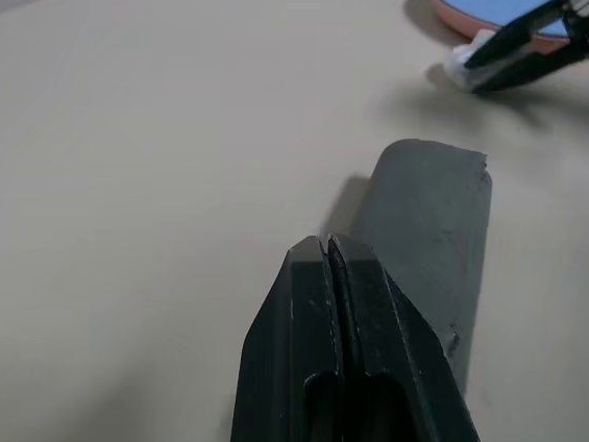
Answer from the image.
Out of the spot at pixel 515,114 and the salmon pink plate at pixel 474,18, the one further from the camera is the salmon pink plate at pixel 474,18.
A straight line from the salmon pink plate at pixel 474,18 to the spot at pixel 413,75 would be 3.4 in long.
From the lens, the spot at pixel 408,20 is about 15.5 in away.
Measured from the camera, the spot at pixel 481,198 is 7.1 in away.
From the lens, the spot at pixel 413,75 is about 12.7 in away.
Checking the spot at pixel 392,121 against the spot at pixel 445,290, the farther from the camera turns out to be the spot at pixel 392,121.
